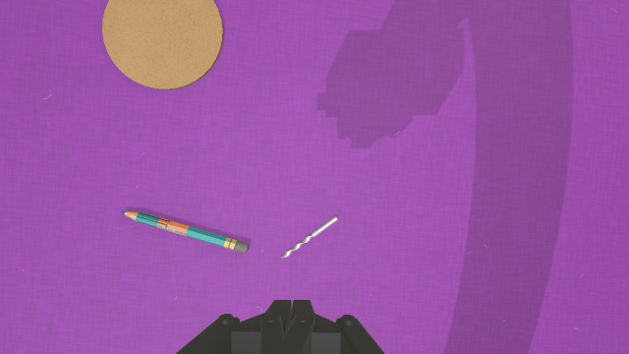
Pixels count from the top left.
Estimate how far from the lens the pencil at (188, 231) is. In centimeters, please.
26.8 cm
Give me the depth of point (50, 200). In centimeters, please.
27.0 cm
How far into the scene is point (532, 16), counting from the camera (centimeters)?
29.0 cm
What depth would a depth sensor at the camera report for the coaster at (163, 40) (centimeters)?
26.8 cm
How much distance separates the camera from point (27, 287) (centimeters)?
27.0 cm
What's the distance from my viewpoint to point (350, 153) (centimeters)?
28.4 cm
